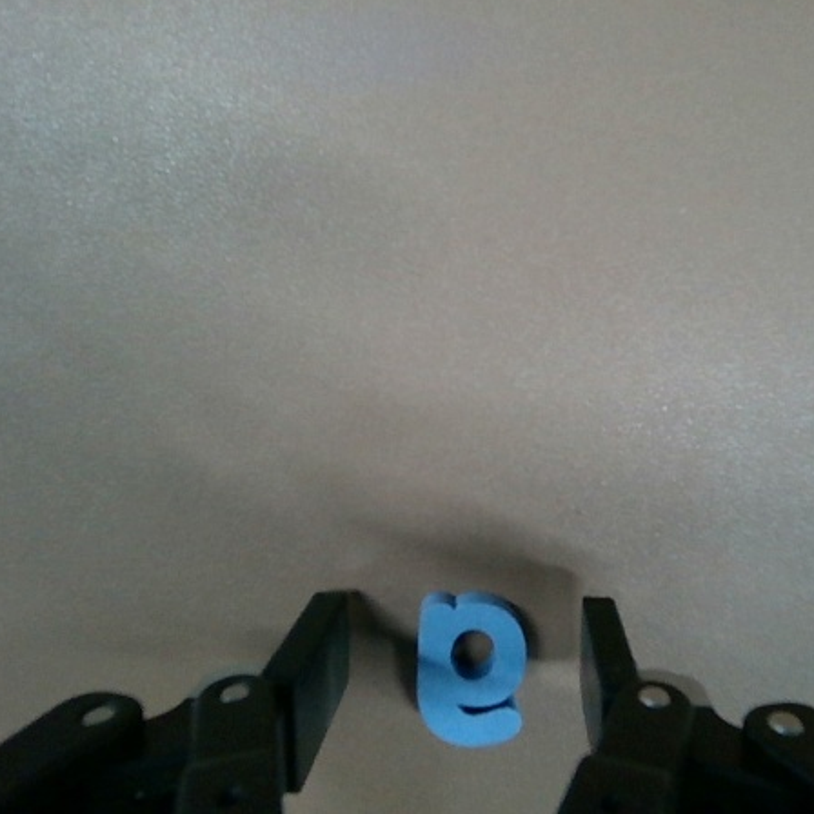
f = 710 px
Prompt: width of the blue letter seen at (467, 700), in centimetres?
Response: About 2.3 centimetres

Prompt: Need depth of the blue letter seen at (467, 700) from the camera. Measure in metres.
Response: About 0.155 metres

